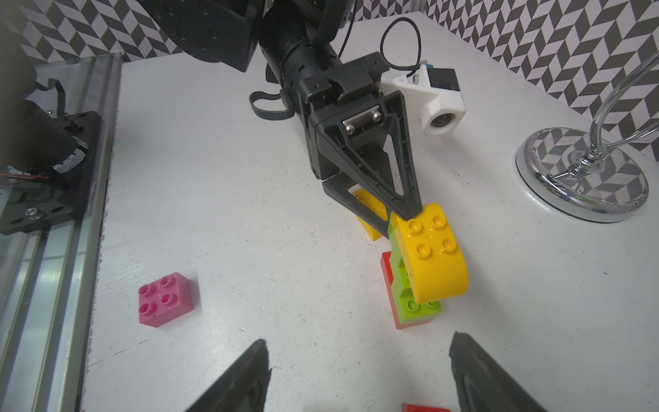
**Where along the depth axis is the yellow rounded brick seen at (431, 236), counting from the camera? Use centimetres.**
About 14.7cm.

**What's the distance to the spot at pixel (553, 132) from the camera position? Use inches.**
The spot at pixel (553, 132) sits about 13.2in away.

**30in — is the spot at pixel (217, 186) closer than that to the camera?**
yes

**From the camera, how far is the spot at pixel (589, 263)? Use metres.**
That's 0.246m.

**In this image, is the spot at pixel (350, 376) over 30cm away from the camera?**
no

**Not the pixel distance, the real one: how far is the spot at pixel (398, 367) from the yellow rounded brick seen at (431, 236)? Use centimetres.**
Approximately 11.4cm.

